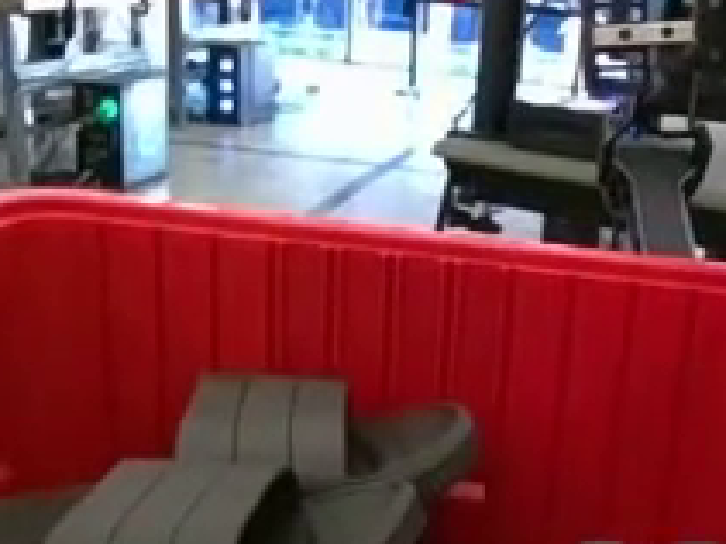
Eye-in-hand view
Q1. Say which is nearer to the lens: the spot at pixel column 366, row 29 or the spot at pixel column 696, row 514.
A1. The spot at pixel column 696, row 514 is the nearer one.

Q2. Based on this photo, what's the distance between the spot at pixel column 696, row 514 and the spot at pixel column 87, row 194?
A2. Around 36.3 cm.

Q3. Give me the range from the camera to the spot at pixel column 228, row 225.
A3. That's 59.6 cm.

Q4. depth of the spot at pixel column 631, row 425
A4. Roughly 55.5 cm.

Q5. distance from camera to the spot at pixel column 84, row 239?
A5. It's roughly 61.0 cm from the lens.

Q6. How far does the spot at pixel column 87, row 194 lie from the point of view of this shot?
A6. It's about 62.9 cm away.

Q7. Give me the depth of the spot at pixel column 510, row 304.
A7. Approximately 56.0 cm.

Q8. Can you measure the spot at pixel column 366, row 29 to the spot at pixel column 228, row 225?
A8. About 513.8 cm.

